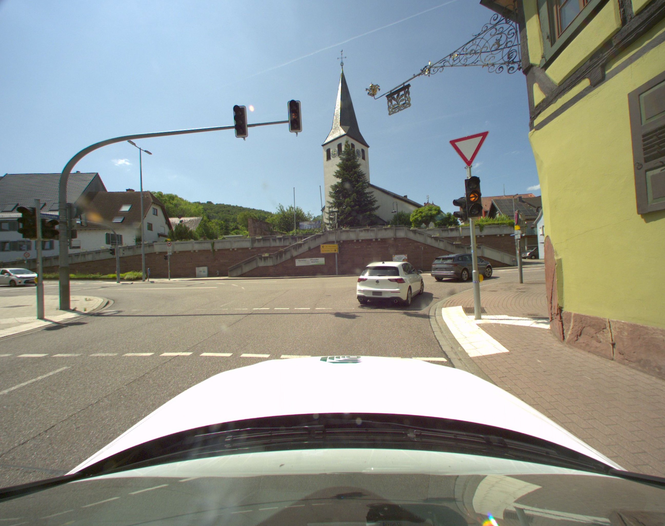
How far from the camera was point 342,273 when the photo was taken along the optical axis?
29.6 m

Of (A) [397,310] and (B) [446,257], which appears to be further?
(B) [446,257]

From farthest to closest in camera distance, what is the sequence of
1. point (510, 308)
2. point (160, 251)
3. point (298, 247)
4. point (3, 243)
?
1. point (3, 243)
2. point (160, 251)
3. point (298, 247)
4. point (510, 308)

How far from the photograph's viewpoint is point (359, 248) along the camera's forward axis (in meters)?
29.6

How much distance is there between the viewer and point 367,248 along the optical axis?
2964 cm

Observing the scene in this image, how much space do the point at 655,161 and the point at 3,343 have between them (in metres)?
10.9

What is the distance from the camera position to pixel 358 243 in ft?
97.4

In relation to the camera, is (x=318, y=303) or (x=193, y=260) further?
(x=193, y=260)

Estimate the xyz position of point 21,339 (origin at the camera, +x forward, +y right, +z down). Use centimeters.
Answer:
(533, -677, 166)

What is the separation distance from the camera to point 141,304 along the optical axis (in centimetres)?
995

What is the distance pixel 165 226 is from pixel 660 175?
2123 inches

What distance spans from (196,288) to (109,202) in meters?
36.7

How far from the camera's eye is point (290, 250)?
2975 centimetres

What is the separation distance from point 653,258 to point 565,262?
3.50 feet

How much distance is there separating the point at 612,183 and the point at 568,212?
654 millimetres

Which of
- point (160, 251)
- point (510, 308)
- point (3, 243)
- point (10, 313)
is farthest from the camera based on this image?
point (3, 243)

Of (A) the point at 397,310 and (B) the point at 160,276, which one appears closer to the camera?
(A) the point at 397,310

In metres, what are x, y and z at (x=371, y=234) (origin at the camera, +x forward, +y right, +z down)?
(28.97, 3.99, -3.09)

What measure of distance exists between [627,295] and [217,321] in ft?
25.0

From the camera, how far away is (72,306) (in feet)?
30.4

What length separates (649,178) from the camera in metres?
2.69

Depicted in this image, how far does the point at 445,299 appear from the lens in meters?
8.48

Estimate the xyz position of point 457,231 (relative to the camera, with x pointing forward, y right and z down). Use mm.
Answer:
(31834, 15332, -3736)
